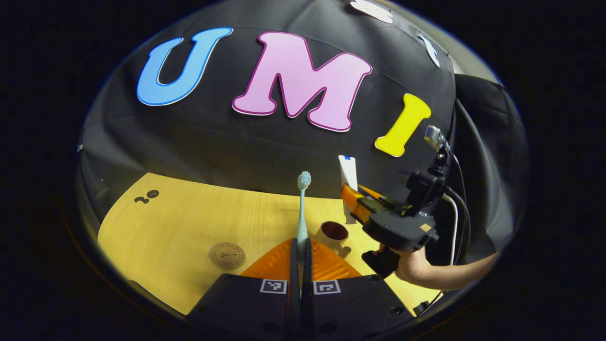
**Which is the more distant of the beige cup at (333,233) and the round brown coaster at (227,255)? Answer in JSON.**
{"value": "beige cup"}

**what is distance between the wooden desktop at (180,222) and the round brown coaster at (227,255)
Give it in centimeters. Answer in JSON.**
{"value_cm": 18.1}

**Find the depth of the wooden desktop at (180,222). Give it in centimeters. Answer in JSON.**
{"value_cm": 30.3}

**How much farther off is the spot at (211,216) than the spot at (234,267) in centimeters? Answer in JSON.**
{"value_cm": 12.6}

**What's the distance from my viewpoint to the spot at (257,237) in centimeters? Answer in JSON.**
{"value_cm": 36.6}

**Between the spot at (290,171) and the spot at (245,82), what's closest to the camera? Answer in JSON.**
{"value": "spot at (245,82)"}

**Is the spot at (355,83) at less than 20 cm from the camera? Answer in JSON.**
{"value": false}

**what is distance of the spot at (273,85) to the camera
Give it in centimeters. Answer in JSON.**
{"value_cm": 33.7}

